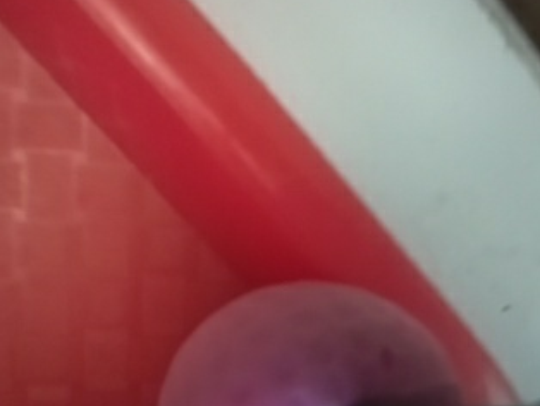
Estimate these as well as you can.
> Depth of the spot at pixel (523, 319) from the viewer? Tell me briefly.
0.097 m.
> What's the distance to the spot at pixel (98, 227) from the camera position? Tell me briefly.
Approximately 0.081 m.
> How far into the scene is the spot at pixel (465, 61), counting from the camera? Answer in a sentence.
I'd estimate 0.097 m.
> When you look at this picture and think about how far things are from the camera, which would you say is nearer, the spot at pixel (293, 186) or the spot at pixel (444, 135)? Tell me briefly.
The spot at pixel (293, 186), I think.
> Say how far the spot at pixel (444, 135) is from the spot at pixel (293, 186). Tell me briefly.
Looks like 0.037 m.
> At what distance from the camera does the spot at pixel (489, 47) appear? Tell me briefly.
Depth: 0.098 m.
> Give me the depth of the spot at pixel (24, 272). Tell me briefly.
Roughly 0.079 m from the viewpoint.
